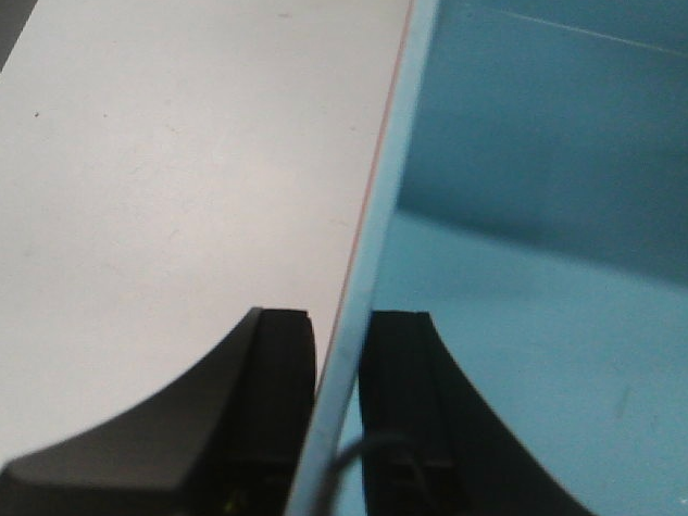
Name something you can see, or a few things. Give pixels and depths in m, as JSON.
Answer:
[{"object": "blue bin", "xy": [539, 324], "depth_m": 0.201}]

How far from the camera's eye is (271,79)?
0.389 m

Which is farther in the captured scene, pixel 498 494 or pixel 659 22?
pixel 659 22

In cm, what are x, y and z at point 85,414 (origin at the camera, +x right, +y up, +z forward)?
(-15.1, -9.1, 31.9)

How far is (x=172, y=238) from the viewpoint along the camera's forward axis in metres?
0.355

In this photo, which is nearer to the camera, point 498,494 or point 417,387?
point 498,494

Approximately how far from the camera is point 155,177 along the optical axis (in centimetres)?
36.6

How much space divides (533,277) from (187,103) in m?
0.280

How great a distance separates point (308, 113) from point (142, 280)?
0.162m

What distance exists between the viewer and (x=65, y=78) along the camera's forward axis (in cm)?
37.5

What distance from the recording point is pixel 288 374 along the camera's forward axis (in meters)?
0.094

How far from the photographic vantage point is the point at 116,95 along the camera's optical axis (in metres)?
0.377

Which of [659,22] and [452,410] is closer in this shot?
[452,410]

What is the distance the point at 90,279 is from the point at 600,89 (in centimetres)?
30.2

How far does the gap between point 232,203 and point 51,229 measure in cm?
11.6

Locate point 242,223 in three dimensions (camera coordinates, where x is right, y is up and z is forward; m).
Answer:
(-0.068, 0.024, 0.362)

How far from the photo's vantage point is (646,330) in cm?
19.9

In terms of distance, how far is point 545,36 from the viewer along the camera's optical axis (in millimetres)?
207
